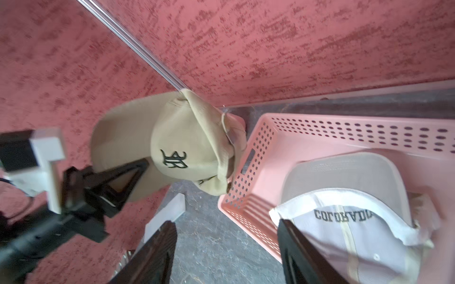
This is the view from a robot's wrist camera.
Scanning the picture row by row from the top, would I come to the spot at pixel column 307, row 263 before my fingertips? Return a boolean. False.
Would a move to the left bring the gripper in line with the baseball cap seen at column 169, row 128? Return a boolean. True
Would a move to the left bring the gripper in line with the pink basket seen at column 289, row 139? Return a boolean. False
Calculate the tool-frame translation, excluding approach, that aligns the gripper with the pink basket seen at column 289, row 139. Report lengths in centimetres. 17.2 cm right; 10.4 cm down.
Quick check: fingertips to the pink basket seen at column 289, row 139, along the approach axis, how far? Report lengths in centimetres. Approx. 32.1 cm.
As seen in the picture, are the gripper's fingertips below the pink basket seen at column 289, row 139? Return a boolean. True.
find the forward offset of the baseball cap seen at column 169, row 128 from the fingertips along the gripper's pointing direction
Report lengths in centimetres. Approx. 17.0 cm.
